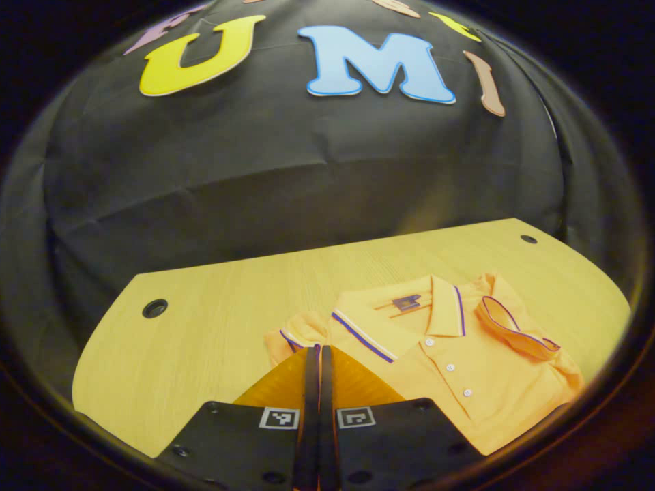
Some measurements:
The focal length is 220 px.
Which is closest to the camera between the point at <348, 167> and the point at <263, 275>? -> the point at <263, 275>
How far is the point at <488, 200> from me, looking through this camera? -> 51.1 cm
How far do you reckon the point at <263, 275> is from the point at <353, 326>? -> 18.7 cm
